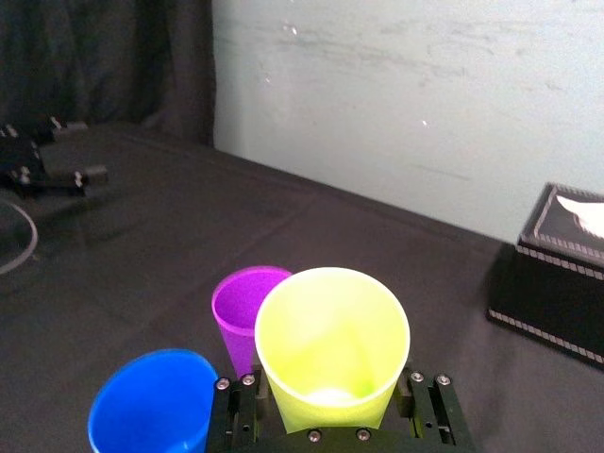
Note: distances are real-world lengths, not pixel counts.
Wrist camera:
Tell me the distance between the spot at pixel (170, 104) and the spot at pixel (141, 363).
81.4 cm
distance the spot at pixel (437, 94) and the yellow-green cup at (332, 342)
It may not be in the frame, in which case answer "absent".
62.6 cm
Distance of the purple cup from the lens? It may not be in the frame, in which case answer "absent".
28.7 cm
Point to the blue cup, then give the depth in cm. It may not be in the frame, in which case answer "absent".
(151, 413), 22.6 cm
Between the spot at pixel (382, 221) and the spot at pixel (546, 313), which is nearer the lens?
The spot at pixel (546, 313)
